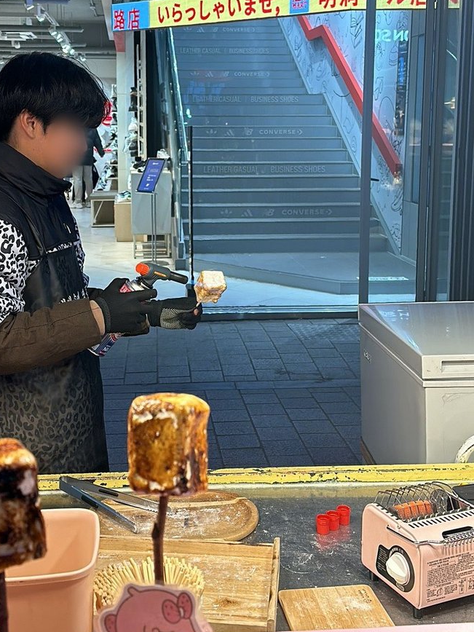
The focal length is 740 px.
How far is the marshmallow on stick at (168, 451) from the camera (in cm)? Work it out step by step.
Opposite edges: (168, 393), (168, 497)
True size ≈ 9.6 cm
Size in the image = 497 − 393 = 104 px
Distance = focal length × true size / size in the image = 740 × 9.6 / 104 = 68.3 cm
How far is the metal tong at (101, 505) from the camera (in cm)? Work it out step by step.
Opposite edges: (59, 486), (141, 530)
True size ≈ 18.1 cm
Size in the image = √((141 − 59)² + (530 − 486)²) = 93 px
Distance = focal length × true size / size in the image = 740 × 18.1 / 93 = 144.0 cm
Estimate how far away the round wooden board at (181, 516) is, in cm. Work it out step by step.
Opposite edges: (102, 516), (257, 525)
True size ≈ 29.1 cm
Size in the image = √((257 − 102)² + (525 − 516)²) = 155 px
Distance = focal length × true size / size in the image = 740 × 29.1 / 155 = 138.9 cm
